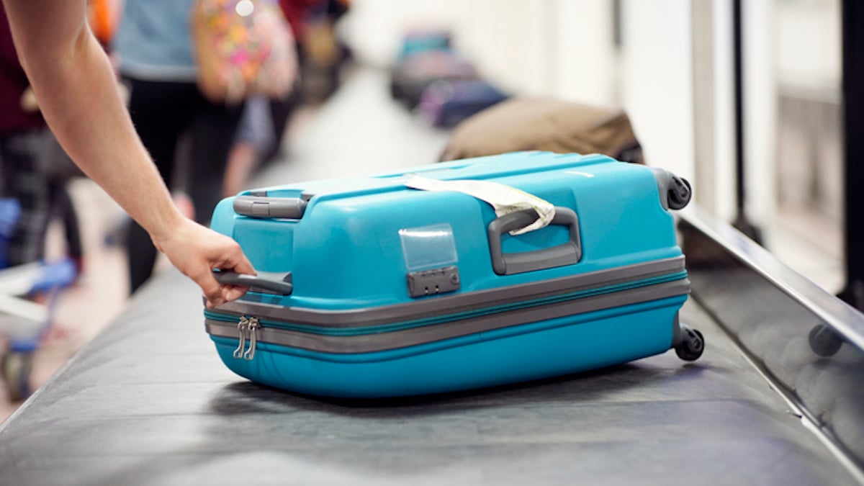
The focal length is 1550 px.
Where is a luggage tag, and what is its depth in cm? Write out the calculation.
Position in the image: (493, 198)
Edges: (412, 176), (554, 215)
Size in the image = √((554 − 412)² + (215 − 176)²) = 147 px
True size ≈ 19.8 cm
Depth = focal length × true size ÷ size in the image = 1550 × 19.8 ÷ 147 = 208.8 cm
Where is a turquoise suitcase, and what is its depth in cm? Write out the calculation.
Position in the image: (453, 276)
Edges: (207, 311), (681, 259)
Size in the image = √((681 − 207)² + (311 − 259)²) = 477 px
True size ≈ 64.4 cm
Depth = focal length × true size ÷ size in the image = 1550 × 64.4 ÷ 477 = 209.3 cm
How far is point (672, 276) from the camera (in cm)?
219.7
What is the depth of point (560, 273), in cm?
211.4
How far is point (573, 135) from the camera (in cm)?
286.0
